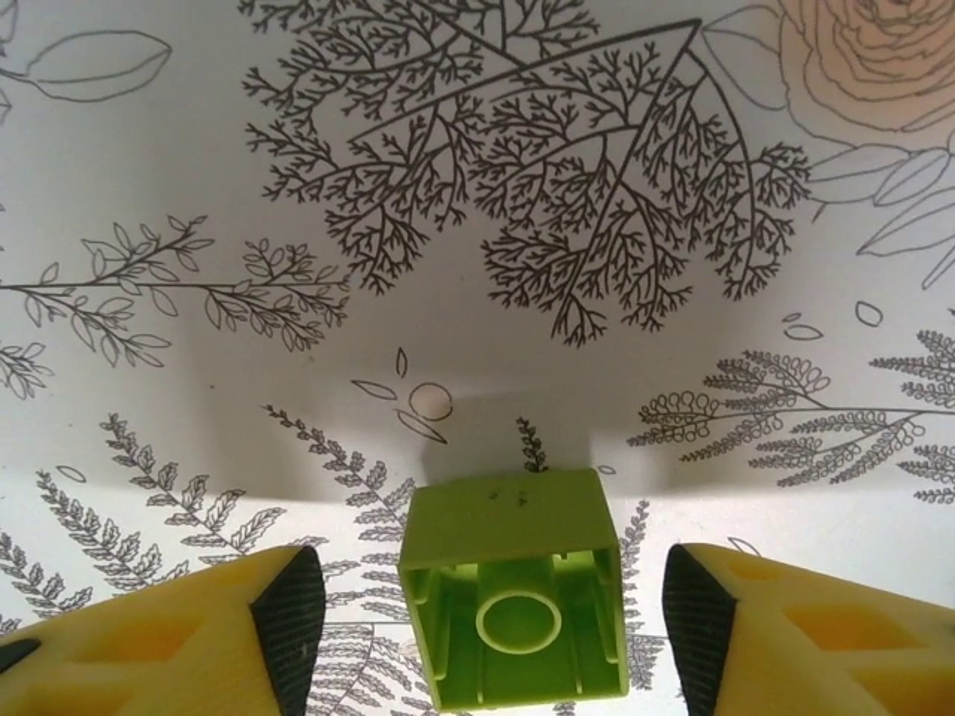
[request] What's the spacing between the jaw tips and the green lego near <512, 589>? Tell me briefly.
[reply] The gap between the jaw tips and the green lego near <512, 589> is about 0.8 cm.
